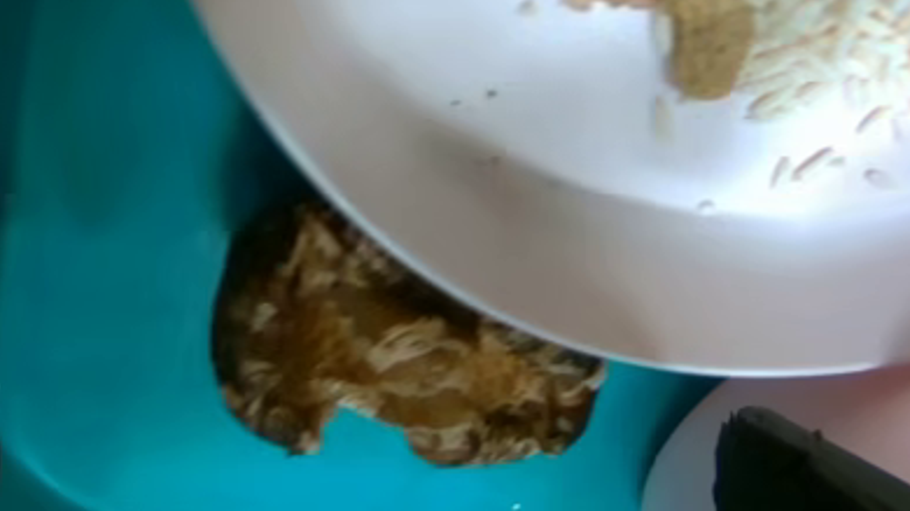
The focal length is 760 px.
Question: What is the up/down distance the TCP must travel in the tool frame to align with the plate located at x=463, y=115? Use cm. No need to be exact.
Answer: up: 3

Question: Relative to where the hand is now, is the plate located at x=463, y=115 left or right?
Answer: right

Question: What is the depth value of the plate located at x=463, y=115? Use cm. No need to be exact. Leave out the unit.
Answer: 10

